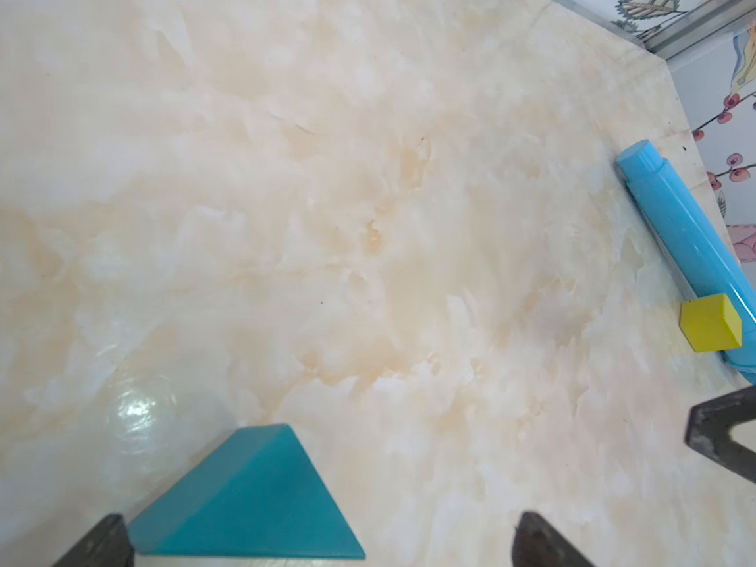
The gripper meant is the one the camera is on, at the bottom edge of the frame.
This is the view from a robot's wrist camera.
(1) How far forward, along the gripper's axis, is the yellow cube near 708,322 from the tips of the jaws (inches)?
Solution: Roughly 9.2 in.
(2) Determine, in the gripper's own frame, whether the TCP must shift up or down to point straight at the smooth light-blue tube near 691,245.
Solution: Down.
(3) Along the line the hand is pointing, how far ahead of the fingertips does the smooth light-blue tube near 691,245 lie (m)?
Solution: Roughly 0.267 m.
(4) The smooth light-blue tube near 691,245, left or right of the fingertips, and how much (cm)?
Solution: Right: 29.3 cm.
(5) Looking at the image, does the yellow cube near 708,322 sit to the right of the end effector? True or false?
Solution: True.
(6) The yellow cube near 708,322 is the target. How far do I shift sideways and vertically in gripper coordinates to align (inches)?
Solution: Right: 11.8 in and down: 3.5 in.
